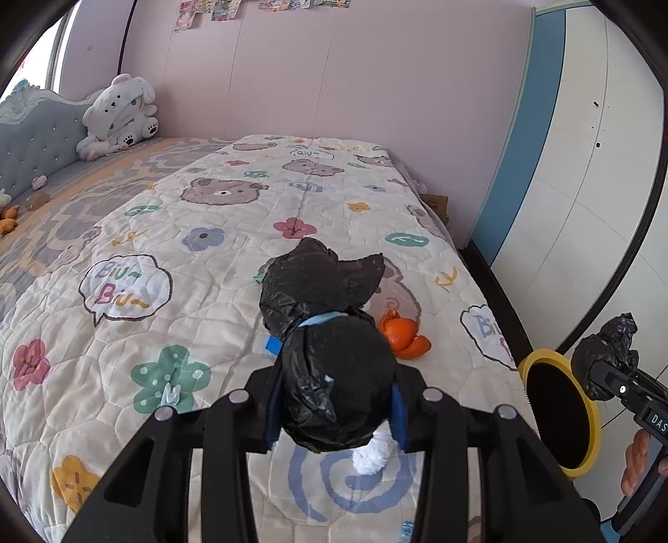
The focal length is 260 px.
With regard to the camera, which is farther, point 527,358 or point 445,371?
point 527,358

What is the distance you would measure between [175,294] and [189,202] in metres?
0.332

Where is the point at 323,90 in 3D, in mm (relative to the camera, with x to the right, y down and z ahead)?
(-61, -1150, 1206)

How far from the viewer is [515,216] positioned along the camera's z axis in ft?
3.765

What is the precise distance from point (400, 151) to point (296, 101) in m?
0.718

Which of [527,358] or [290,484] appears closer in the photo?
[290,484]

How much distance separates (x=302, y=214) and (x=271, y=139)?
103.1 cm

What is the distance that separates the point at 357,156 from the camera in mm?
1195

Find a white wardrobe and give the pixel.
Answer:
[606,201]

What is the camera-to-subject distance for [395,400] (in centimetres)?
8.3

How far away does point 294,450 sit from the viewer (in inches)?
7.33

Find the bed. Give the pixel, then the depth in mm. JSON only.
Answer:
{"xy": [167, 259], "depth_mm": 346}

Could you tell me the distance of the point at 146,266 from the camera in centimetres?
32.2

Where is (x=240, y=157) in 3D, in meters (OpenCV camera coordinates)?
(-0.388, -0.523, 0.920)

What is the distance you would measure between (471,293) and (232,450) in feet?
1.524

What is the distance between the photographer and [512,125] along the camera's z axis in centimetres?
111.2

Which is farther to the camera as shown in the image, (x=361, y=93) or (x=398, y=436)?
(x=361, y=93)

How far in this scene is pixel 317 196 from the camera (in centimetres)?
65.6

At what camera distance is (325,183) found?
0.768 m
